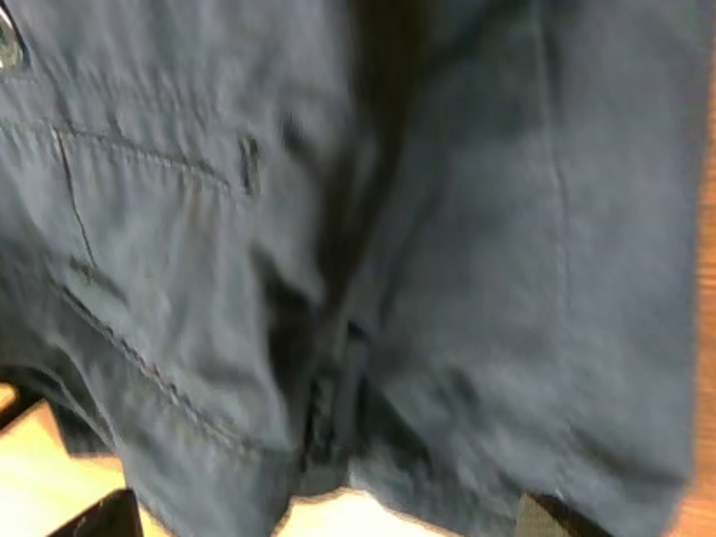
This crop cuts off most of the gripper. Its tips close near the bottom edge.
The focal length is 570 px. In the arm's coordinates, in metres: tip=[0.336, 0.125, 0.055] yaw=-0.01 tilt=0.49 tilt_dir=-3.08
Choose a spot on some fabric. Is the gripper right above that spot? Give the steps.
Fabric: at (407, 266)
Spot straight below the gripper: (457, 353)
Offset right in the picture ≈ -0.015 m
Offset up in the picture ≈ 0.021 m
Picture right, in the arm's axes = (cos(yaw), sin(yaw)) = (cos(-0.01), sin(-0.01)) = (1.000, -0.010)
Picture up, in the arm's axes = (-sin(yaw), cos(yaw)) = (0.010, 1.000)
Move = offset right × picture right + offset up × picture up = -0.015 × (1.000, -0.010) + 0.021 × (0.010, 1.000) = (-0.015, 0.021) m
Target = tip + move = (0.336, 0.125) + (-0.015, 0.021) = (0.321, 0.146) m
Distance to move = √((-0.015)² + 0.021²) = 0.026 m
Lined up (within 0.02 m)? 0.026 ≥ 0.02, so no
